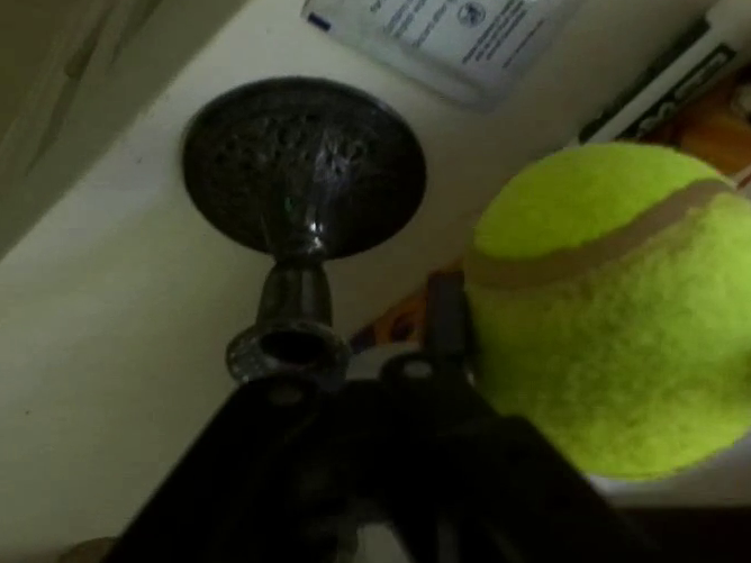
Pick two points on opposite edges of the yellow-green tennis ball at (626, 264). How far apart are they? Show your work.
Actual span ≈ 5.9 cm
Opposite edges: (626, 144), (626, 478)
Span in pixels = 478 - 144 = 334 px
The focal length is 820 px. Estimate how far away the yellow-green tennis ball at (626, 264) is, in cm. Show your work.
Depth = focal length * actual span / span in pixels = 820 * 5.9 / 334 = 14.5 cm
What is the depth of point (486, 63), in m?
0.293
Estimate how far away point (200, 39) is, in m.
0.289
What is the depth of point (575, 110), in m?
0.313
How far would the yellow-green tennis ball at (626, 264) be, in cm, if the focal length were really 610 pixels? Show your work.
Depth = focal length * actual span / span in pixels = 610 * 5.9 / 334 = 10.8 cm
